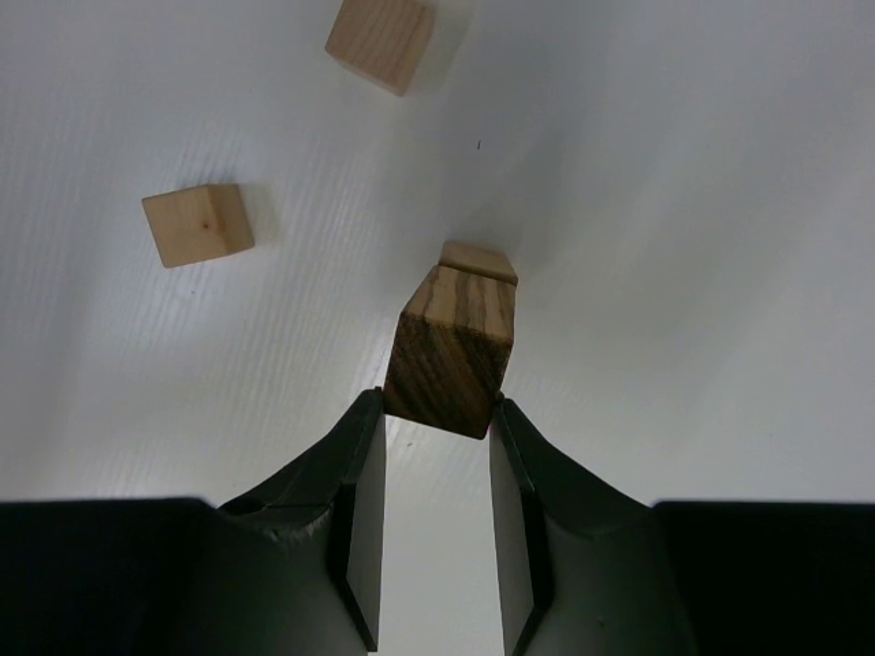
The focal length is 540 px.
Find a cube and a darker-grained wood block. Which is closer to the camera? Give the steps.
Cube: at (198, 224), depth ≈ 21.9 cm
Darker-grained wood block: at (454, 335), depth ≈ 13.3 cm
Compare the depths: 13.3 < 21.9
Answer: darker-grained wood block
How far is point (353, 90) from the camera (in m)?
0.230
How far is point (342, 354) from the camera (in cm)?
26.3
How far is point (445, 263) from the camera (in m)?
0.206
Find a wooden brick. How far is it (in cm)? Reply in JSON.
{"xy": [378, 40], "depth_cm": 19.8}
